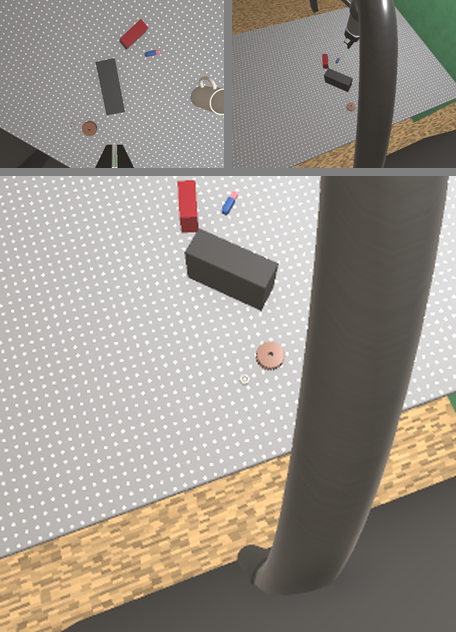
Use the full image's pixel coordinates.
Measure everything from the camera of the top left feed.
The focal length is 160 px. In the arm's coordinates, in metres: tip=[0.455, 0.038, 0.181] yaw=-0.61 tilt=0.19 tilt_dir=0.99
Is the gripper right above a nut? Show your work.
Nut: at (70, 126)
Spot straight below the gripper: (114, 104)
Offset right in the image ≈ -0.153 m
Offset up in the image ≈ -0.091 m
Image right, in the arm's axes = (cos(yaw), sin(yaw)) = (cos(-0.61), sin(-0.61)) = (0.820, -0.573)
Image up, in the arm's axes = (-sin(yaw), cos(yaw)) = (0.573, 0.820)
Move = offset right * image right + offset up * image up = -0.153 * (0.820, -0.573) + (-0.091) * (0.573, 0.820) = (-0.178, 0.013) m
New position = tip + move = (0.455, 0.038) + (-0.178, 0.013) = (0.277, 0.051) m
Distance to move = sqrt((-0.178)^2 + 0.013^2) = 0.178 m
Lined up (within 0.02 m)? 0.178 >= 0.02, so no
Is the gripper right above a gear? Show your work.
Gear: at (88, 130)
Spot straight below the gripper: (114, 104)
Offset right in the image ≈ -0.091 m
Offset up in the image ≈ -0.102 m
Image right, in the arm's axes = (cos(yaw), sin(yaw)) = (cos(-0.61), sin(-0.61)) = (0.820, -0.573)
Image up, in the arm's axes = (-sin(yaw), cos(yaw)) = (0.573, 0.820)
Move = offset right * image right + offset up * image up = -0.091 * (0.820, -0.573) + (-0.102) * (0.573, 0.820) = (-0.133, -0.031) m
New position = tip + move = (0.455, 0.038) + (-0.133, -0.031) = (0.322, 0.007) m
Distance to move = sqrt((-0.133)^2 + (-0.031)^2) = 0.137 m
Lined up (within 0.02 m)? 0.137 >= 0.02, so no
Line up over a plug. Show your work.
Plug: at (152, 52)
Spot straight below the gripper: (114, 104)
Offset right in the image ≈ 0.119 m
Offset up in the image ≈ 0.150 m
Image right, in the arm's axes = (cos(yaw), sin(yaw)) = (cos(-0.61), sin(-0.61)) = (0.820, -0.573)
Image up, in the arm's axes = (-sin(yaw), cos(yaw)) = (0.573, 0.820)
Move = offset right * image right + offset up * image up = 0.119 * (0.820, -0.573) + 0.150 * (0.573, 0.820) = (0.184, 0.055) m
New position = tip + move = (0.455, 0.038) + (0.184, 0.055) = (0.639, 0.093) m
Distance to move = sqrt(0.184^2 + 0.055^2) = 0.192 m
Already lined up (within 0.02 m)? 0.192 >= 0.02, so no
